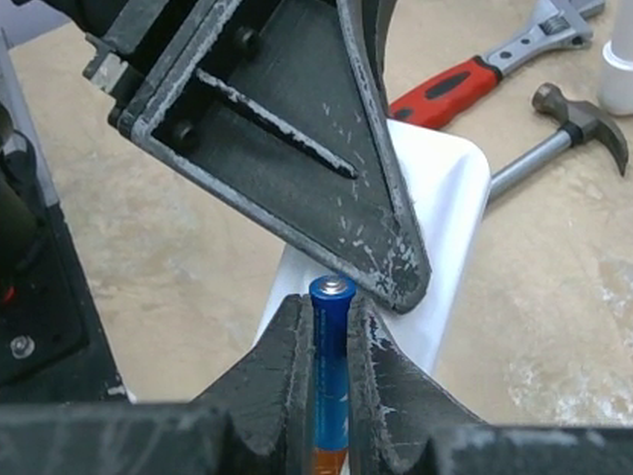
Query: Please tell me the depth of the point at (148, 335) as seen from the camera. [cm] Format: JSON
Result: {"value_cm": 39.7}
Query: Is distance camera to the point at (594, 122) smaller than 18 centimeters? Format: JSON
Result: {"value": false}
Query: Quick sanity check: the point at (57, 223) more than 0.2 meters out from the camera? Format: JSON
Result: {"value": true}
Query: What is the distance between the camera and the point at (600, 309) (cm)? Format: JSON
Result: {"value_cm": 35.1}
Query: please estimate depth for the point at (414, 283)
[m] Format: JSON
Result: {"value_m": 0.161}
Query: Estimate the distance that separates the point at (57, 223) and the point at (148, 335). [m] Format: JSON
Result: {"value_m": 0.126}
